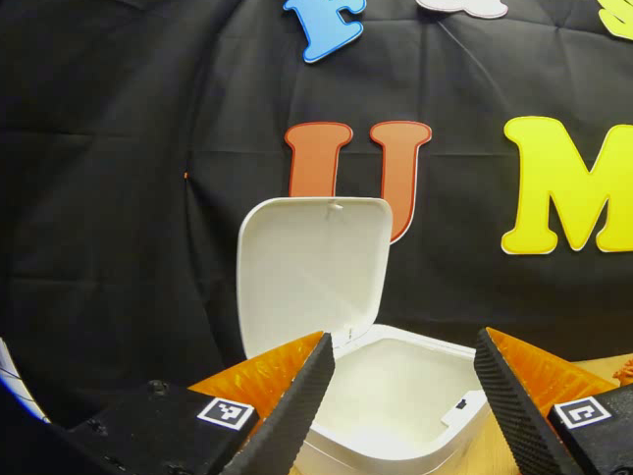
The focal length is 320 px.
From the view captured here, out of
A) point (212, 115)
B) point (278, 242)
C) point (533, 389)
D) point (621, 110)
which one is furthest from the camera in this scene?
point (212, 115)

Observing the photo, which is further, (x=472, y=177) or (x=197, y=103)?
(x=197, y=103)

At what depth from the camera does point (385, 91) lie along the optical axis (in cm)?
59.1

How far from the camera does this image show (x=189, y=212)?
0.73 meters

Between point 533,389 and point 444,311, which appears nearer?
point 533,389

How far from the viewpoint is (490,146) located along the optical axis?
50.5 centimetres

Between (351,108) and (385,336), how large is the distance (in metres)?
0.52

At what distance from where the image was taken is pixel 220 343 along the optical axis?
752 mm

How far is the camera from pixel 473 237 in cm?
53.3

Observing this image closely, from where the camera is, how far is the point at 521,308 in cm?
50.8

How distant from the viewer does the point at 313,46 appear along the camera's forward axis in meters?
0.65

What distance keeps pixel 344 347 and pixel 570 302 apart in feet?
1.54

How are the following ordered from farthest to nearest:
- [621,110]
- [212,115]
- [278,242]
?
[212,115] > [621,110] > [278,242]

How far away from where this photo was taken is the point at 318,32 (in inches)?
25.21

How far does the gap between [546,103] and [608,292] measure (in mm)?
479

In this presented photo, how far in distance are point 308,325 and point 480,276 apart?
0.38 metres

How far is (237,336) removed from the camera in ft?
2.49

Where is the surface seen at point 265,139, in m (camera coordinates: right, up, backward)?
(-0.125, 0.241, -0.674)

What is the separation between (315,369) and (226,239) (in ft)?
2.09

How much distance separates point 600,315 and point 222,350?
0.89 meters

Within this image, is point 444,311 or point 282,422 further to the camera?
point 444,311

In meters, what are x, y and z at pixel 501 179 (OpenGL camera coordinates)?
(0.343, 0.122, -0.501)

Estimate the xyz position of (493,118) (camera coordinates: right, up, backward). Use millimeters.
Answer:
(333, 266, -497)
